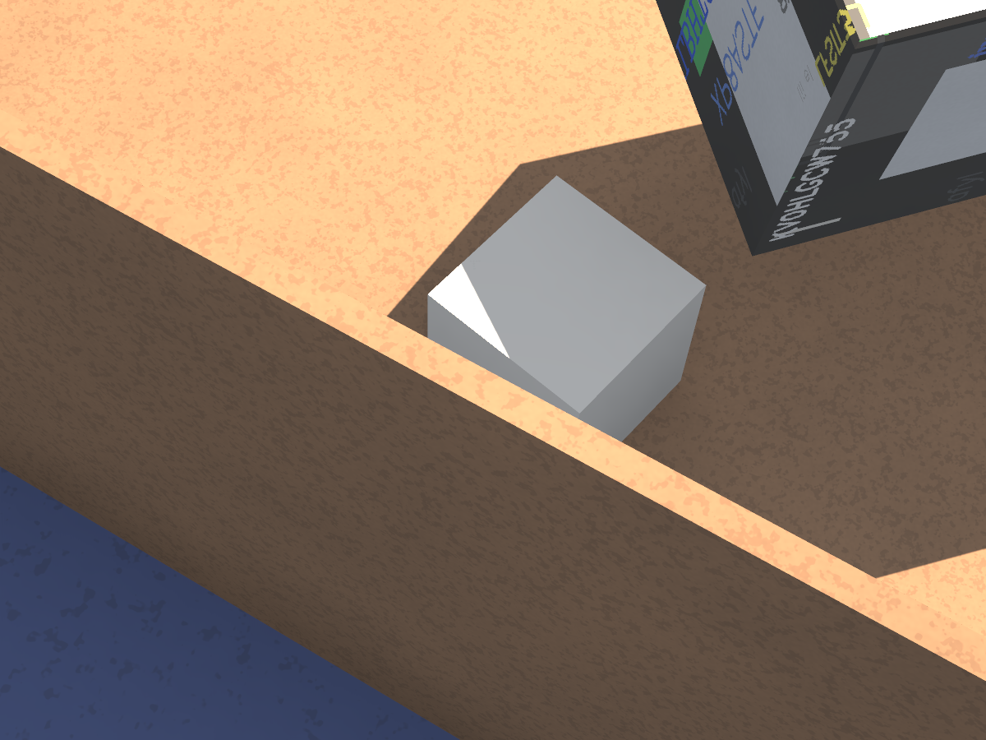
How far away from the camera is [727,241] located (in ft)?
1.130

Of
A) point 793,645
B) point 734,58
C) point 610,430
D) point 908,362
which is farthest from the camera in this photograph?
point 908,362

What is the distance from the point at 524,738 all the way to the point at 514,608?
5.0 cm

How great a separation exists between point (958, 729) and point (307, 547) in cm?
10.6

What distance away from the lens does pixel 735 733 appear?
0.741ft

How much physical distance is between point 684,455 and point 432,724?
0.224ft

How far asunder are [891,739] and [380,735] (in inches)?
4.58

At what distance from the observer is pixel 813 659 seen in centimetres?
19.6

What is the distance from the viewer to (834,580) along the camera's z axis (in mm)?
183

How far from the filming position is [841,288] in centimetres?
34.0

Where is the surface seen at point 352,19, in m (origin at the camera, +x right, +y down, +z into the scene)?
(-0.030, -0.074, 0.369)

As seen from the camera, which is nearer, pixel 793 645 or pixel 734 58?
pixel 793 645

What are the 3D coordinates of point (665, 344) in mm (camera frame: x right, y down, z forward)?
(30, -4, 302)

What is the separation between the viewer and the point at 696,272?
1.117 ft

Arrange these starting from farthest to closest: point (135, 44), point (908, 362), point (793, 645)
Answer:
point (135, 44), point (908, 362), point (793, 645)

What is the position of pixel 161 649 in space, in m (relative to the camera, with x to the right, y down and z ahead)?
(-0.058, 0.049, 0.302)

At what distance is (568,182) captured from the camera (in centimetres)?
35.0

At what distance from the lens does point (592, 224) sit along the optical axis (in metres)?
0.304

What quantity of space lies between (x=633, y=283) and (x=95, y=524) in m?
0.106

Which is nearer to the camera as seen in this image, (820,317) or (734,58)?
(734,58)

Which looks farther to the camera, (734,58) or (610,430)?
(610,430)

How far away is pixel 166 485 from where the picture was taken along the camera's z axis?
274mm

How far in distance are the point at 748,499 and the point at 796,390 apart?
2.5 centimetres
